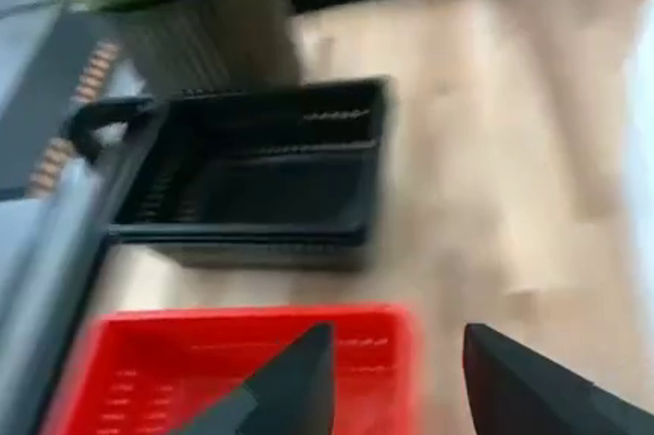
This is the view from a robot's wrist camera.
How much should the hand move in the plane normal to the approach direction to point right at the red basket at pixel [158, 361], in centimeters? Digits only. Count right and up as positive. -11.7, -8.7
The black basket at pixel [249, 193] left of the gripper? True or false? True.
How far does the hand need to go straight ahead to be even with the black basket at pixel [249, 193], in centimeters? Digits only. 23.9
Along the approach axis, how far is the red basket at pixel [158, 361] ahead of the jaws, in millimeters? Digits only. 131
